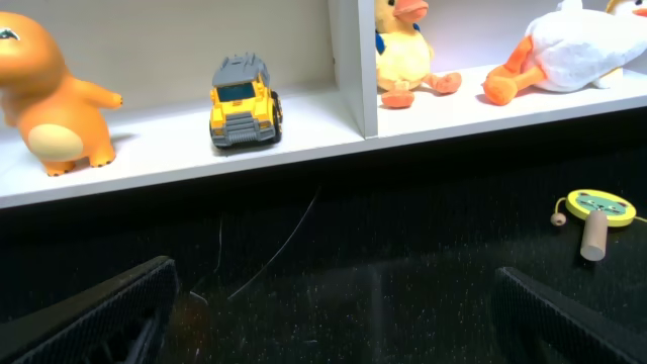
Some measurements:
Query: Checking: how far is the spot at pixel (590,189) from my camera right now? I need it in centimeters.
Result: 34.2
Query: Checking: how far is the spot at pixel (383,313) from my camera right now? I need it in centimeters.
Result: 25.3
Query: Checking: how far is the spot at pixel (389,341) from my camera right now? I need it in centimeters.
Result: 23.4
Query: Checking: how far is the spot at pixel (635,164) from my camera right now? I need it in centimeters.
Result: 36.9
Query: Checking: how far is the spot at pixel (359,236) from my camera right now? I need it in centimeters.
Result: 32.8
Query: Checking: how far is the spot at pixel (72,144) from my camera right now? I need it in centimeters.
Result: 29.9
